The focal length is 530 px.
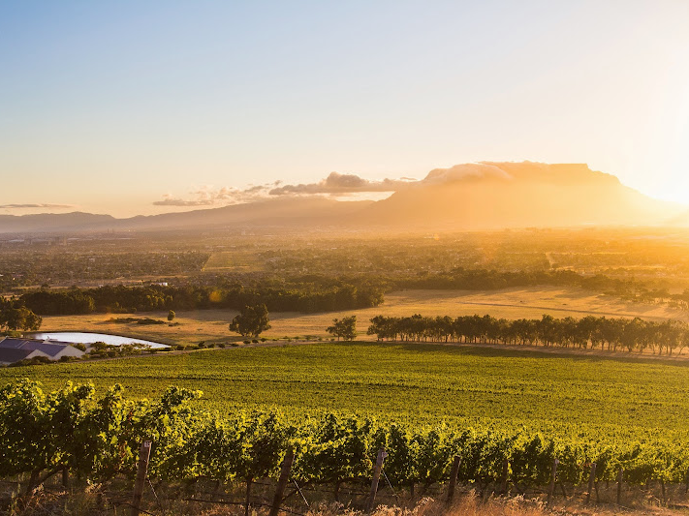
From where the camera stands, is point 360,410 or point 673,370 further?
point 673,370

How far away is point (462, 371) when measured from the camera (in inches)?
2225

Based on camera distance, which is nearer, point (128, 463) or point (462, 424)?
point (128, 463)

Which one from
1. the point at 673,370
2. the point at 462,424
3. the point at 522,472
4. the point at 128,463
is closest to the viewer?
the point at 128,463

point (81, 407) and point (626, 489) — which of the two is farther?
point (626, 489)

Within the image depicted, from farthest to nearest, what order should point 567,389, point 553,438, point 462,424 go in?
point 567,389 > point 462,424 > point 553,438

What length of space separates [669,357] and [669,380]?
15274 mm

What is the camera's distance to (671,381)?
52.0 metres

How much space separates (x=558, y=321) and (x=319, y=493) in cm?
6400

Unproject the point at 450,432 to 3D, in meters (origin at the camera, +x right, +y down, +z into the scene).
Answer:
(4.93, 8.15, 24.41)

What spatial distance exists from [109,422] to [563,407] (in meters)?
37.1

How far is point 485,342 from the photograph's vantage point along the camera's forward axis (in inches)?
2980

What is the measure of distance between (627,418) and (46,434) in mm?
38922

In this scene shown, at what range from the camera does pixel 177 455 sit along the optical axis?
1623 centimetres

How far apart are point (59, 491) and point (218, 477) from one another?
441 centimetres

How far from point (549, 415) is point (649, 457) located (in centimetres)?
1655

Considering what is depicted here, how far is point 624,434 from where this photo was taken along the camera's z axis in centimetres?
3303

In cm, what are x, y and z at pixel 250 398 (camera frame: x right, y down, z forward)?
(-762, 1144, 4282)

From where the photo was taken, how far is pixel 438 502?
15.2 metres

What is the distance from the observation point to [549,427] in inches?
1332

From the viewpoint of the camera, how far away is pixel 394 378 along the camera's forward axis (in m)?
52.0

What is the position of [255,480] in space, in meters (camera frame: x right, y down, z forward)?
(-3.02, 7.57, 17.88)

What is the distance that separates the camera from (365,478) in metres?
17.2
